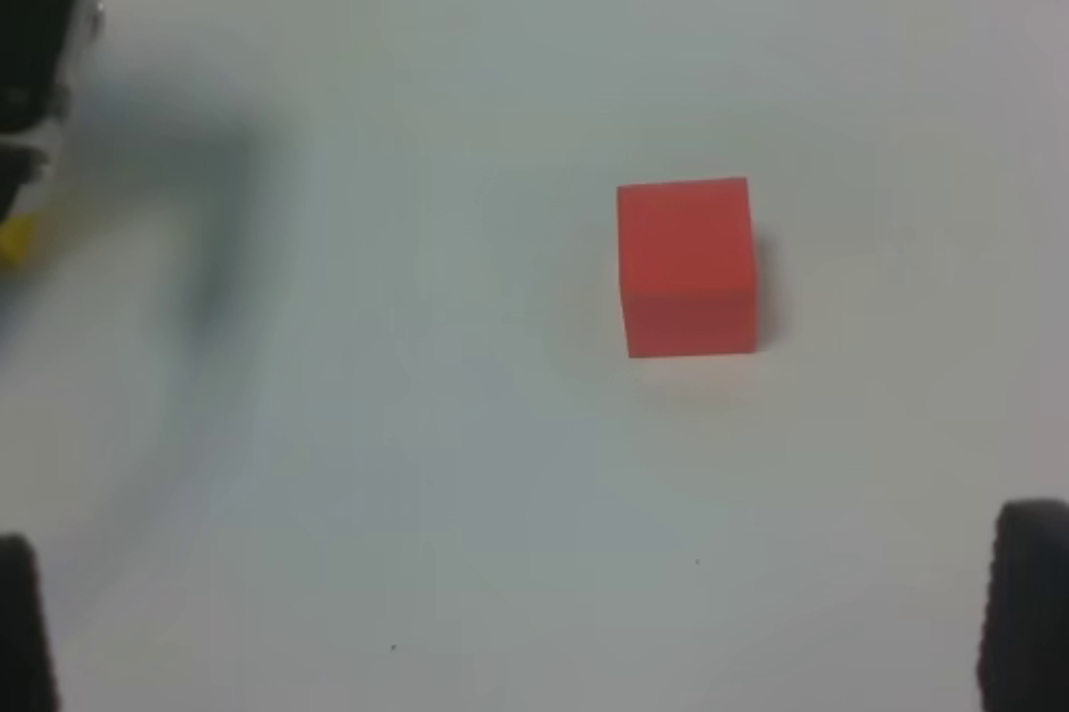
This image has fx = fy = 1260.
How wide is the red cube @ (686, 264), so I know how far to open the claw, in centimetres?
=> 3.6 centimetres.
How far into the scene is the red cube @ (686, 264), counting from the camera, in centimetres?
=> 33.9 centimetres.
